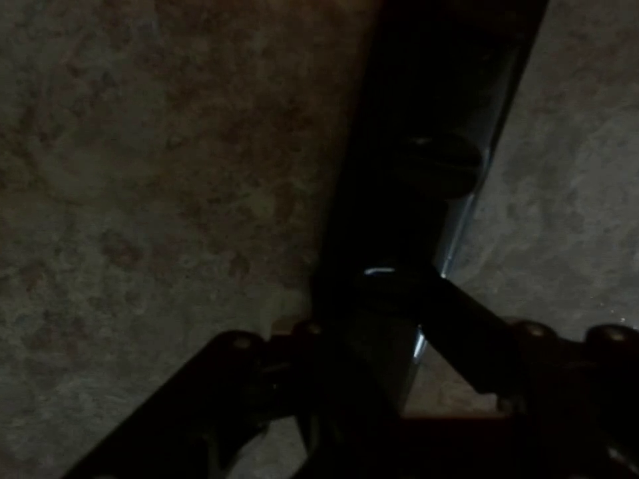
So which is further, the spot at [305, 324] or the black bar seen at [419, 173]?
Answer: black bar seen at [419, 173]
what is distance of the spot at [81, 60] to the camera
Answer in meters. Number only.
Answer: 0.140
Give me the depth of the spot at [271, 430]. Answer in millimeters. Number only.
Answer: 218
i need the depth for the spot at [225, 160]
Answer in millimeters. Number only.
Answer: 161
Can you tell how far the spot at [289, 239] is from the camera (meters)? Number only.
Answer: 0.179
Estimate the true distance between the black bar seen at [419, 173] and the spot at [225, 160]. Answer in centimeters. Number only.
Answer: 6.3
